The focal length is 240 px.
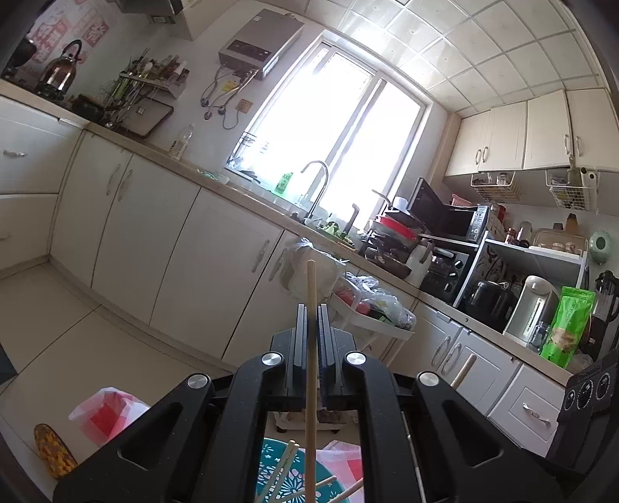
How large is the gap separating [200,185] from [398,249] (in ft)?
3.522

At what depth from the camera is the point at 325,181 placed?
1352 mm

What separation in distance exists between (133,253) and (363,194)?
56.53 inches

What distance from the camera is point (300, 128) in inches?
57.36

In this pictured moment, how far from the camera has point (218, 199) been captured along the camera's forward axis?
2.776ft

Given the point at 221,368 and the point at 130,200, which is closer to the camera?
the point at 130,200

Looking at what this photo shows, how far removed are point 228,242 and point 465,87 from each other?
1.959 metres

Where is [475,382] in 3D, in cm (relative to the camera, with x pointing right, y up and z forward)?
(59.5, -46.6, 59.4)

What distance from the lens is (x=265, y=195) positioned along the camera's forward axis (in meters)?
1.406

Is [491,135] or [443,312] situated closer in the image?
[443,312]

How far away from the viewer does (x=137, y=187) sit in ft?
2.485

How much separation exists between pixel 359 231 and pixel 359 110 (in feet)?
2.998

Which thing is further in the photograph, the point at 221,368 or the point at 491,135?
the point at 491,135

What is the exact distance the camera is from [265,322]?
3.151 ft

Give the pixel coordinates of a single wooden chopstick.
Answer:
[310, 348]

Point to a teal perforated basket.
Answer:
(271, 468)

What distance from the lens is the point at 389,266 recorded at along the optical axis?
42.45 inches

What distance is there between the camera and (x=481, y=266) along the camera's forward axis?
1.050 metres

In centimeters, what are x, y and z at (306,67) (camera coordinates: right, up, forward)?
(-0.9, 138.4, 139.6)
